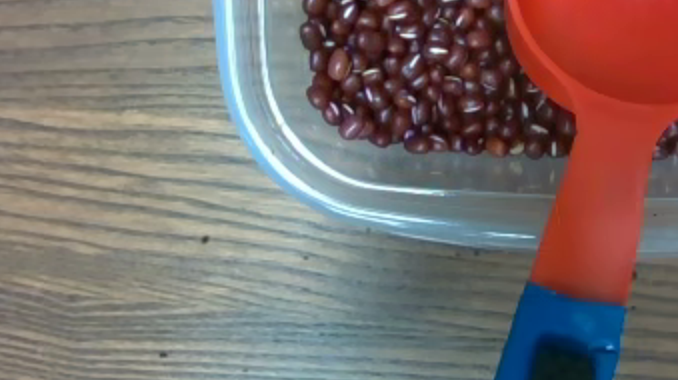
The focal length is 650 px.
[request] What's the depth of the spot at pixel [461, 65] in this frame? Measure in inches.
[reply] 7.1 in.
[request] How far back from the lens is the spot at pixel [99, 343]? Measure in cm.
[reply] 25.9 cm.
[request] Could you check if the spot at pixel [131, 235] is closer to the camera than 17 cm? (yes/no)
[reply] No.
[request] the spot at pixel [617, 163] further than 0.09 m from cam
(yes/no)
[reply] Yes.
